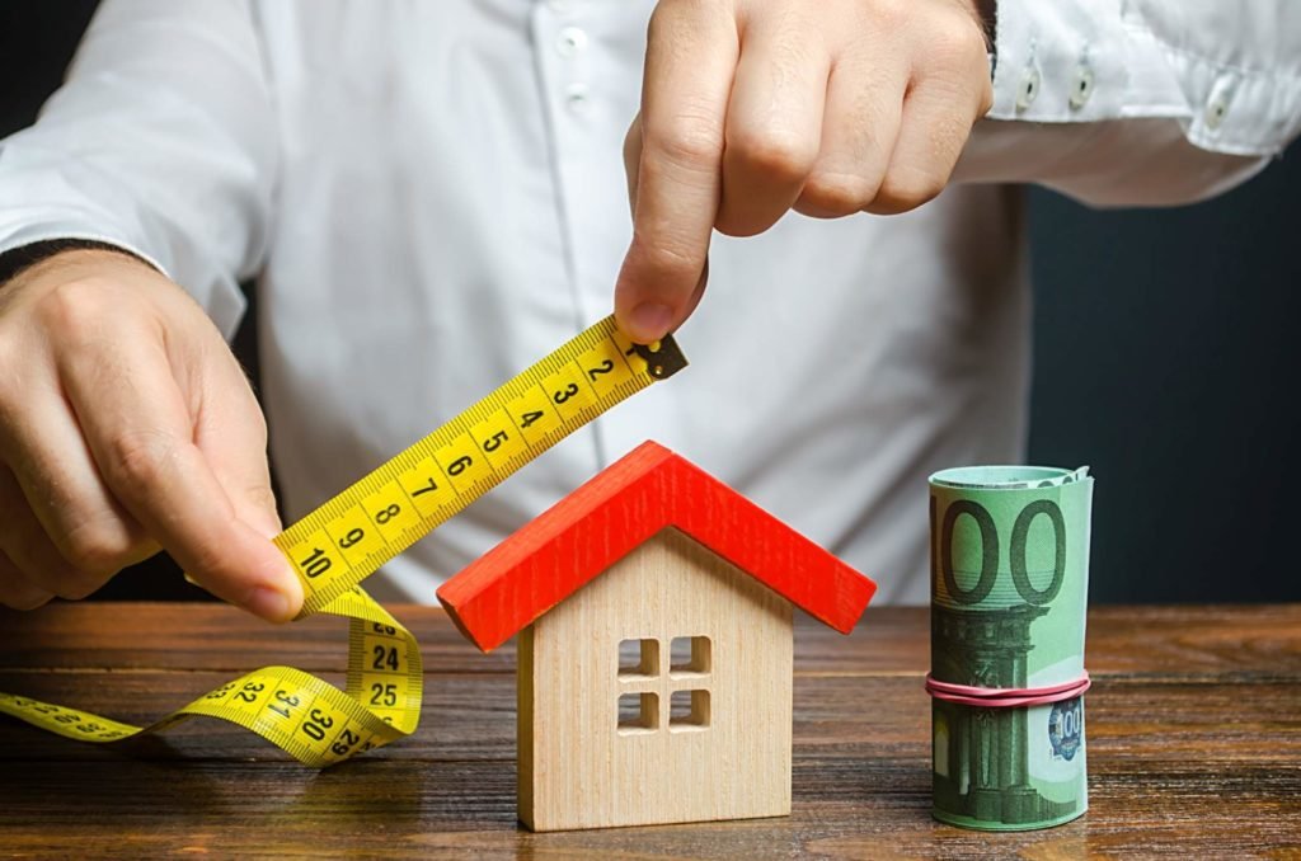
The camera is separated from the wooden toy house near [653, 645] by 51.8 centimetres.
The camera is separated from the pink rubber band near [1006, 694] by 50.2 centimetres.
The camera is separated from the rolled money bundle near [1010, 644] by 50.3 centimetres.
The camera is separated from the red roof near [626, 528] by 50.2 centimetres.
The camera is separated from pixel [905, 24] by 55.1 centimetres.
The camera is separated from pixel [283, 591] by 52.2 centimetres.
